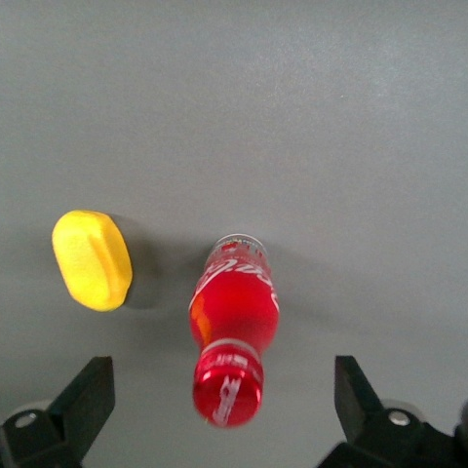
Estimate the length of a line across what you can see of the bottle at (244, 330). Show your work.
Physical span ≈ 4.0 cm
Edges: (192, 333), (276, 329)
Span in pixels = √((276 - 192)² + (333 - 329)²) = 84 px
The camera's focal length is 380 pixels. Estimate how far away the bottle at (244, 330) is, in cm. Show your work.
Depth = focal length × physical span / span in pixels = 380 × 4.0 / 84 = 18.1 cm
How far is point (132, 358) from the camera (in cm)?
32.3
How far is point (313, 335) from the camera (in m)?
0.322
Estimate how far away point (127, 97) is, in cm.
28.1
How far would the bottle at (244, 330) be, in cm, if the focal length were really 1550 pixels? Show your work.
Depth = focal length × physical span / span in pixels = 1550 × 4.0 / 84 = 73.8 cm
